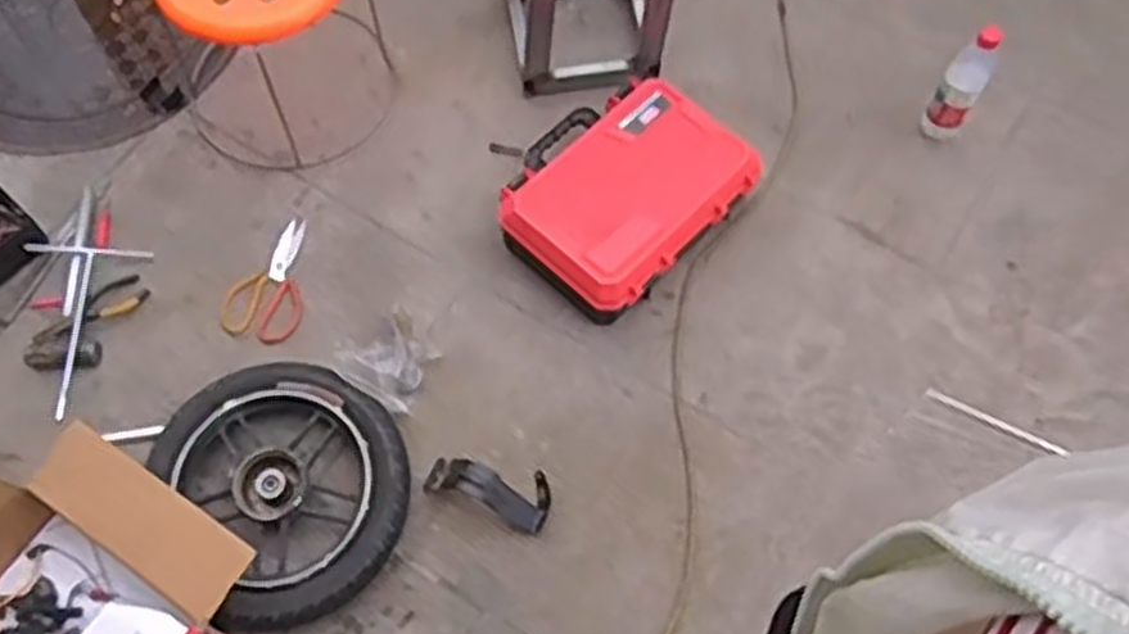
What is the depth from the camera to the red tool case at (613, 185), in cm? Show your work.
Opposite edges: (538, 269), (704, 109)
Real span across the line of sight ≈ 35.9 cm
Span in pixels = √((704 − 538)² + (269 − 109)²) = 231 px
Focal length ≈ 1020 px
Depth = focal length × real span ÷ span in pixels = 1020 × 35.9 ÷ 231 = 158.5 cm
